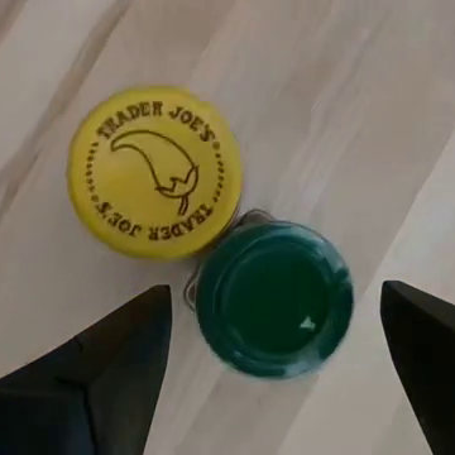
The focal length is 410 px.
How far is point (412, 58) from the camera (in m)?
0.225
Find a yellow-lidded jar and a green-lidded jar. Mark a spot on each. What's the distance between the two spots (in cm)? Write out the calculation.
Yellow-lidded jar: at (156, 162), depth ≈ 11.1 cm
Green-lidded jar: at (273, 292), depth ≈ 11.2 cm
Offset in the image plane ≈ 4.8 cm
Depth offset = 11.2 - 11.1 = 0.1 cm
Distance = sqrt(offset in the image plane^2 + depth offset^2) = sqrt(4.8^2 + 0.1^2) = 4.8 cm
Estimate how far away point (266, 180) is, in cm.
21.9
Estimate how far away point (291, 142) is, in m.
0.221
